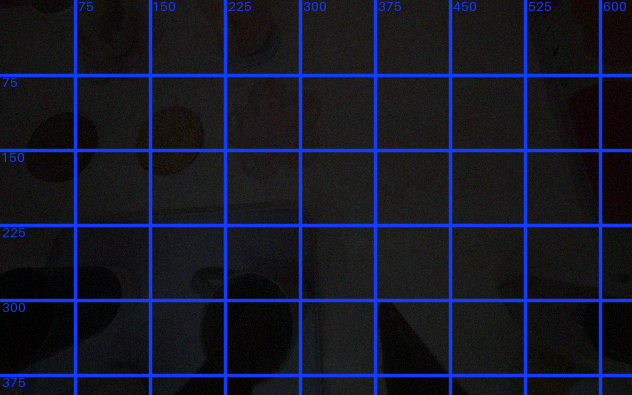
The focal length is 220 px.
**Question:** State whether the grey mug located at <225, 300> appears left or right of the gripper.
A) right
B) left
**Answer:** B)

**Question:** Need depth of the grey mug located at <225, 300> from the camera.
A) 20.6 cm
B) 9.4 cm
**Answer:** A)

